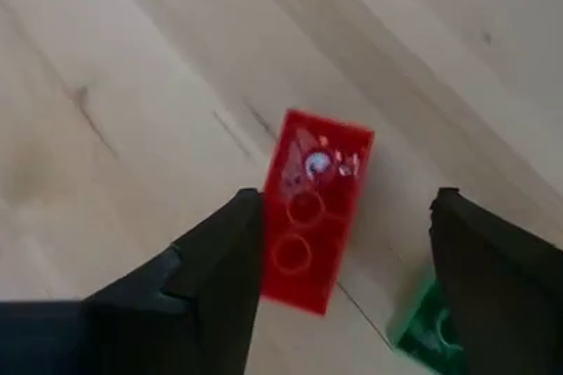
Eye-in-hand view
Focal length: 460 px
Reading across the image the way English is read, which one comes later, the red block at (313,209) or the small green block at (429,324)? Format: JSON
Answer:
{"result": "the small green block"}
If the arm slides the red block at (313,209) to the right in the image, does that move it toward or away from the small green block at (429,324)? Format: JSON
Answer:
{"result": "toward"}
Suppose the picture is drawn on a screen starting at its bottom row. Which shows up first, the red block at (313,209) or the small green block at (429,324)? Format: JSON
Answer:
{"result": "the small green block"}
